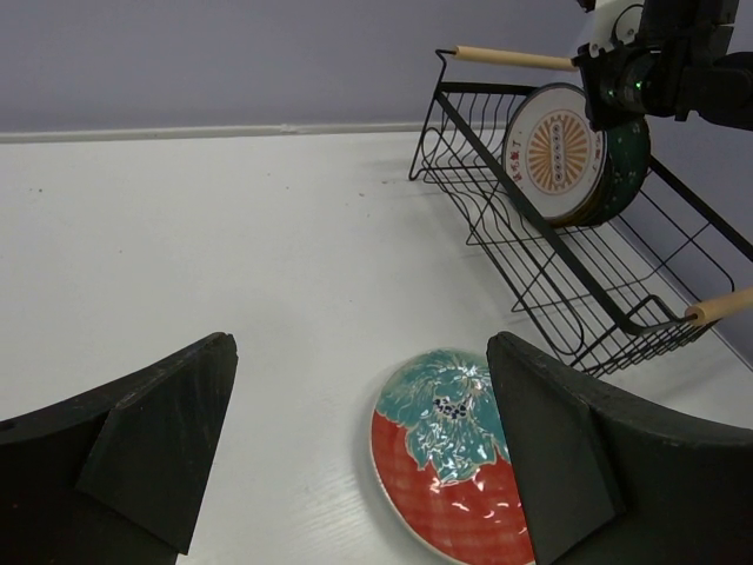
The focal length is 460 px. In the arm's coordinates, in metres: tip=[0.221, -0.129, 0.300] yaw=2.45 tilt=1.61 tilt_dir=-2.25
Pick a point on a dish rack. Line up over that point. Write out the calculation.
Dish rack: pixel (590, 285)
Spot straight below the gripper: (275, 547)
Offset right in the picture: about 0.259 m
Offset up in the picture: about 0.212 m
Picture right, in the arm's axes = (cos(yaw), sin(yaw)) = (cos(2.45), sin(2.45)) = (-0.770, 0.638)
Picture up, in the arm's axes = (-sin(yaw), cos(yaw)) = (-0.638, -0.770)
Move = offset right * picture right + offset up * picture up = 0.259 * (-0.770, 0.638) + 0.212 * (-0.638, -0.770) = (-0.335, 0.002) m
Goal = tip + move = (0.221, -0.129) + (-0.335, 0.002) = (-0.114, -0.127) m
Distance to move = sqrt((-0.335)^2 + 0.002^2) = 0.335 m
Already lined up (within 0.02 m)? 0.335 >= 0.02, so no
